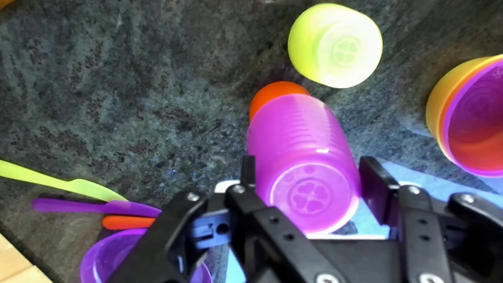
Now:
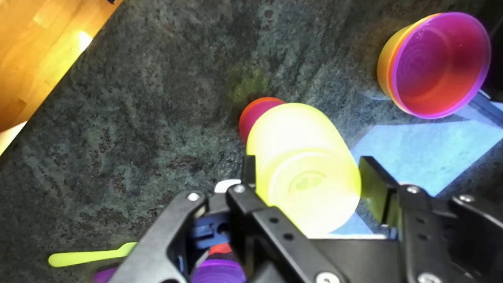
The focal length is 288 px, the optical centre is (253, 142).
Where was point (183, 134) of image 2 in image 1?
[184, 83]
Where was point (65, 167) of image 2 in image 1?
[40, 68]
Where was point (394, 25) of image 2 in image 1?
[472, 51]
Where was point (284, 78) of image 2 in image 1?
hidden
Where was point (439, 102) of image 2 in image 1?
[486, 159]
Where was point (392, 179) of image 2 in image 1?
on the gripper
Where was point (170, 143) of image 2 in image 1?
[166, 87]
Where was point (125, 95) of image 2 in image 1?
[134, 11]
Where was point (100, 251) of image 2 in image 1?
[48, 176]
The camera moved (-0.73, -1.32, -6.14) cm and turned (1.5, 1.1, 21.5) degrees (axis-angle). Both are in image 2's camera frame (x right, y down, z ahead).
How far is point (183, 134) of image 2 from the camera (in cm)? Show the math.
In image 1: (184, 83)
Lens distortion: small
Without the rotation = (184, 83) rotated by (-1.5, -1.1, -21.5) degrees = (163, 121)
Disparity in x = 163 - 183 = -20 px
Pixels from centre = 163 - 253 = -90 px
Depth = (focal length * move right - pixels from centre * move ahead) / disparity = (288 * (-0.73) - (-90) * (-6.14)) / (-20) = (-210.24 - 552.6) / (-20) = -762.84 / (-20) = 38.1 cm
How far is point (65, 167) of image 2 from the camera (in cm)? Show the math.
In image 1: (40, 68)
Lens distortion: small
Without the rotation = (40, 68) rotated by (-1.5, -1.1, -21.5) degrees = (21, 160)
Disparity in x = 21 - 65 = -44 px
Pixels from centre = 21 - 253 = -232 px
Depth = (focal length * move right - pixels from centre * move ahead) / disparity = (288 * (-0.73) - (-232) * (-6.14)) / (-44) = (-210.24 - 1424.48) / (-44) = -1634.72 / (-44) = 37.2 cm
